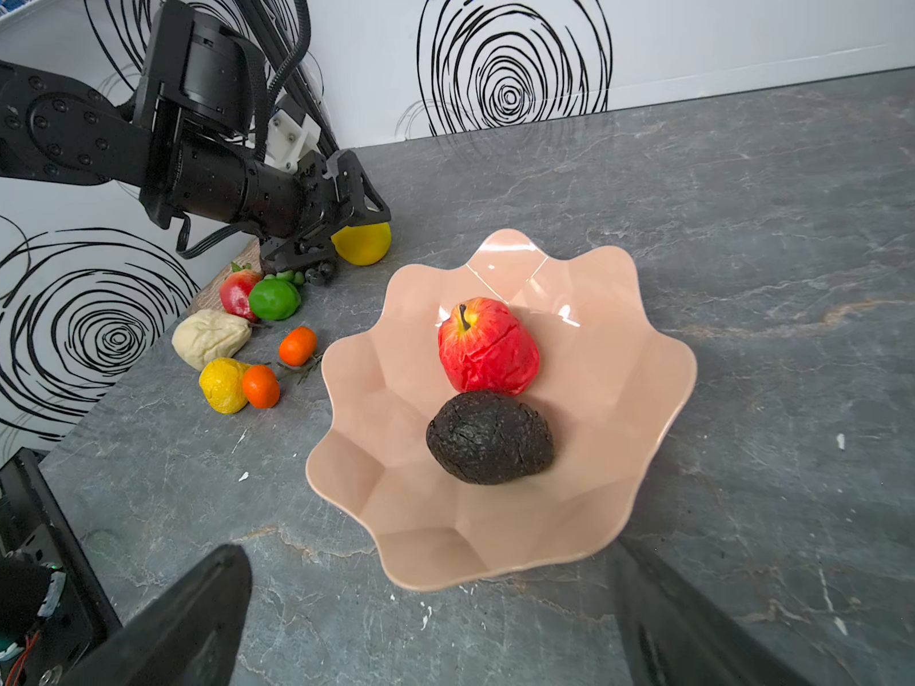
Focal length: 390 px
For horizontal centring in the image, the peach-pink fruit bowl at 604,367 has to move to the left.
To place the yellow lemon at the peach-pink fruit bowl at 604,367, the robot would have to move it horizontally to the right in the image.
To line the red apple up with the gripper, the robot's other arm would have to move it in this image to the left.
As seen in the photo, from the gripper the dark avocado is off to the right.
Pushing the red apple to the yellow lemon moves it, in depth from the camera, farther
